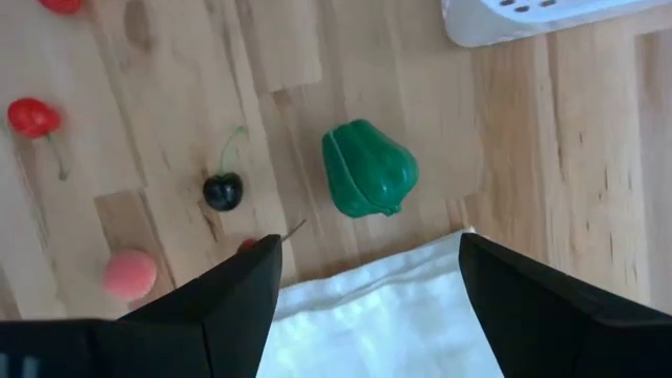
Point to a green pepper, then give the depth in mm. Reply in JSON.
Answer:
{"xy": [368, 169], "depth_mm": 182}

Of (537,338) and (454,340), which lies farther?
(454,340)

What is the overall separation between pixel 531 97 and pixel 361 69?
103 mm

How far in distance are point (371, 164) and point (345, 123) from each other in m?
0.030

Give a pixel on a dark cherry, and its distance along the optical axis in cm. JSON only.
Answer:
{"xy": [223, 191], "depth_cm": 20.8}

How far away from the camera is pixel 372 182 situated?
18.1cm

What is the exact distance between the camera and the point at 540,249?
217 millimetres

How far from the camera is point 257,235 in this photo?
232 mm

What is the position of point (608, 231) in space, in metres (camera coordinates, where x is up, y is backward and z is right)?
(-0.026, -0.212, 0.167)

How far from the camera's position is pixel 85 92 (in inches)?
8.84

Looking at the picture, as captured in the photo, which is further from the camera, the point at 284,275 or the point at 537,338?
the point at 284,275

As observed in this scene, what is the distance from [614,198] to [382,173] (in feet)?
0.491

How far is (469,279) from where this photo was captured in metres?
0.098

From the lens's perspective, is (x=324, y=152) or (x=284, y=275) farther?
(x=284, y=275)

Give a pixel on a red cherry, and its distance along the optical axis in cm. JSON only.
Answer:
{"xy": [32, 118], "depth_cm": 21.1}

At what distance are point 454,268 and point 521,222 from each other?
0.174 feet

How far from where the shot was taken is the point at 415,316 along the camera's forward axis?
0.219 metres

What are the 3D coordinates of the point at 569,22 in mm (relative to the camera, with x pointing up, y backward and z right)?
(92, -185, 124)

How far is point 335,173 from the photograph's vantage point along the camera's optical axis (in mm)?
190

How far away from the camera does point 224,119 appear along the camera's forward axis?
0.721 ft
